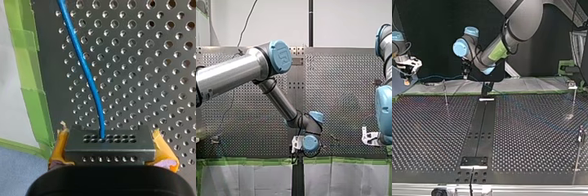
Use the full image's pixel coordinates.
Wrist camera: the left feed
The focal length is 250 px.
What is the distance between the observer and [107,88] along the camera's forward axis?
0.32 m

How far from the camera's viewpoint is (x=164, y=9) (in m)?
0.25

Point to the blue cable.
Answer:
(84, 69)

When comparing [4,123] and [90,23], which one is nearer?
[90,23]

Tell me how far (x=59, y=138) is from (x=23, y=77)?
0.890 ft

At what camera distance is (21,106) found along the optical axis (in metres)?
0.41

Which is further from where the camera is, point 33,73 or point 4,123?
point 4,123

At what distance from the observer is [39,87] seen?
37.2 centimetres

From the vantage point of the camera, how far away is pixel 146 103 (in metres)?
0.31

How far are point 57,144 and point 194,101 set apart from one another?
21.1 centimetres

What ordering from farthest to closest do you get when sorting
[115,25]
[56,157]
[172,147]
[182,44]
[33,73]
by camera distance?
[33,73]
[172,147]
[115,25]
[182,44]
[56,157]

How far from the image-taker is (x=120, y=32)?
27.7 centimetres

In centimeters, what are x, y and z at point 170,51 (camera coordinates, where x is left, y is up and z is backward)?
(-7.8, 5.1, -26.5)

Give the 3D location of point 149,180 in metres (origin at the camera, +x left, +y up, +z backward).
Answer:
(-0.016, -0.026, -0.077)

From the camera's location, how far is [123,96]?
12.64 inches

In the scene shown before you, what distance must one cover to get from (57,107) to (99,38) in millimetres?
136

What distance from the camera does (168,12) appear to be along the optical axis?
247 mm

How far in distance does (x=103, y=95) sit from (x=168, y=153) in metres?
0.22
